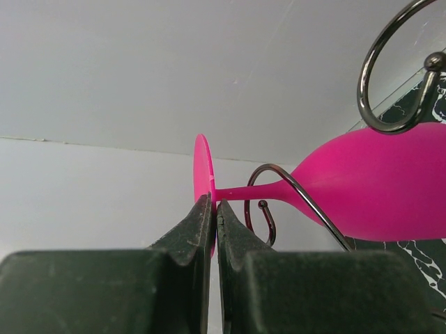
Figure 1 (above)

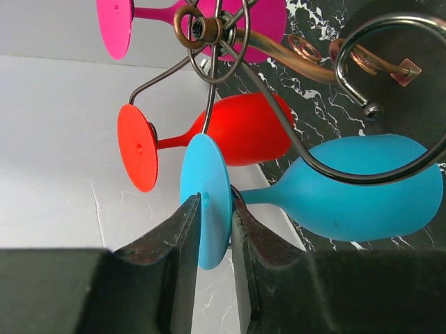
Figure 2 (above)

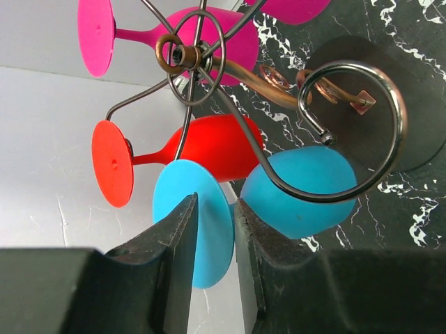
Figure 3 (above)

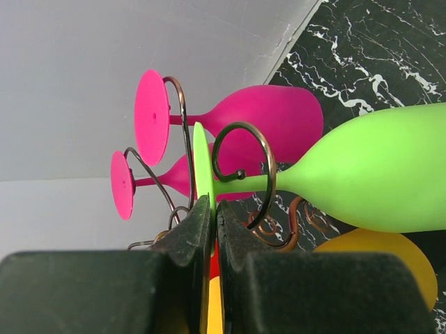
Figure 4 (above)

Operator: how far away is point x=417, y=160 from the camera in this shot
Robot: ~0.138 m
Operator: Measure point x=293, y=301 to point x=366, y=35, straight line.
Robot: ~0.491 m
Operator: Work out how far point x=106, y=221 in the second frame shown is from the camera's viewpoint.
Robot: ~0.403 m
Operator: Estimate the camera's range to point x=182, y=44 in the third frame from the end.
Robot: ~0.145 m
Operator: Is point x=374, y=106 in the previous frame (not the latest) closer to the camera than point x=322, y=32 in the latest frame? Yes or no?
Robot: yes
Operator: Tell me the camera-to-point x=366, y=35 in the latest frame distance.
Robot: ~0.412 m
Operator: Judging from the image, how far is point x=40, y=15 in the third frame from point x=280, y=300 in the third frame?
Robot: ~0.548 m
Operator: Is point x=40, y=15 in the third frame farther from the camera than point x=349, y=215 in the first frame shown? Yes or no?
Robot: yes
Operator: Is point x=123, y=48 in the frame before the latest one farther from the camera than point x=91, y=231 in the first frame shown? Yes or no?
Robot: yes
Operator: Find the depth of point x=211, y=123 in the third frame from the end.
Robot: ~0.265 m
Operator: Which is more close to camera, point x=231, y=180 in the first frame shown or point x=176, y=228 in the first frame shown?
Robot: point x=176, y=228 in the first frame shown
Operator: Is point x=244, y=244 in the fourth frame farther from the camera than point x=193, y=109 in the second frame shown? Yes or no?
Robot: no
